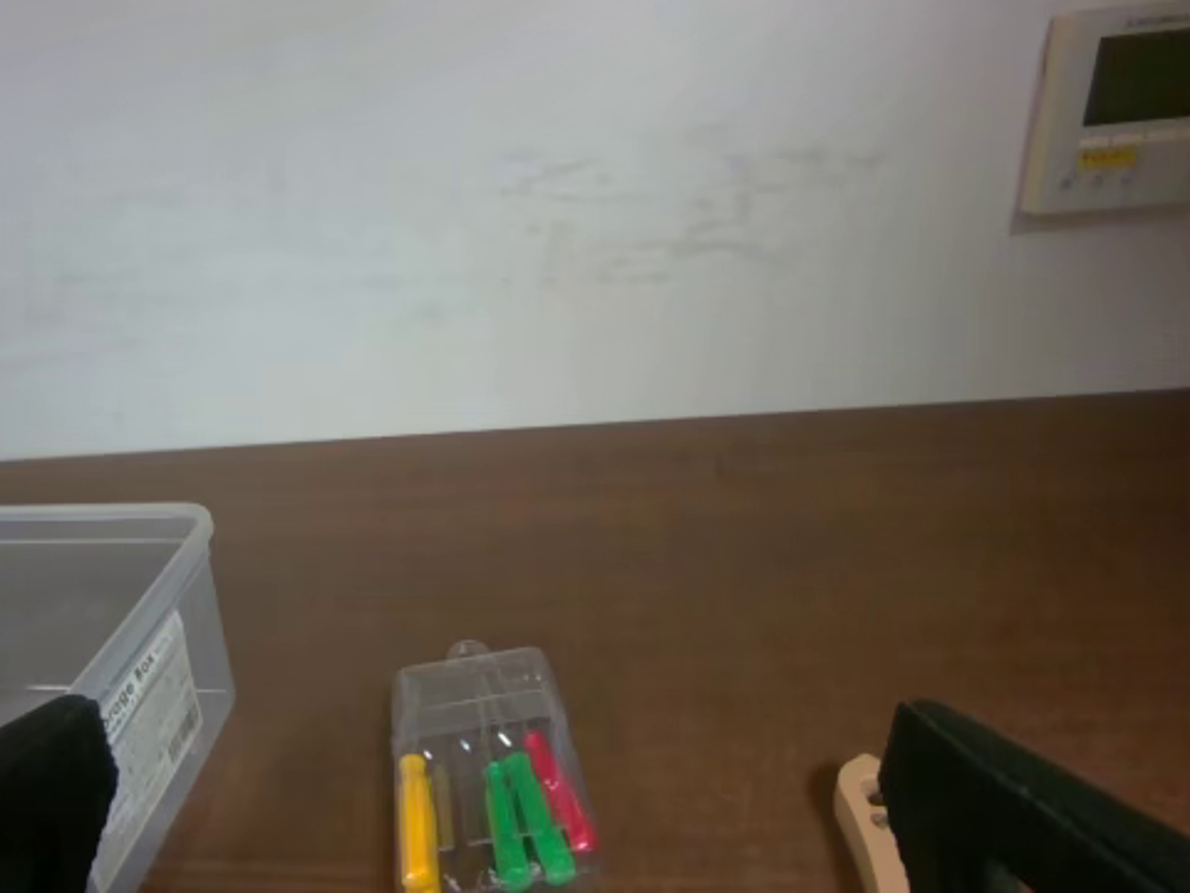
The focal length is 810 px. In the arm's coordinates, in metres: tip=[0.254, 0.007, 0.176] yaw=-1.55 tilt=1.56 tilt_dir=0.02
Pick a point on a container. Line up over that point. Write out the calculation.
Container: at (492, 795)
Spot straight below the gripper: below the image
Gap right in the image: about -0.017 m
Gap up in the image: about 0.152 m
Image right, in the arm's axes = (cos(yaw), sin(yaw)) = (cos(-1.55), sin(-1.55)) = (0.021, -1.000)
Image up, in the arm's axes = (-sin(yaw), cos(yaw)) = (1.000, 0.021)
Move = gap right * image right + gap up * image up = -0.017 * (0.021, -1.000) + 0.152 * (1.000, 0.021) = (0.152, 0.020) m
Target = tip + move = (0.254, 0.007) + (0.152, 0.020) = (0.406, 0.027) m
Distance to move = sqrt(0.152^2 + 0.020^2) = 0.153 m
Lined up to begin with (within 0.02 m)? 0.153 >= 0.02, so no
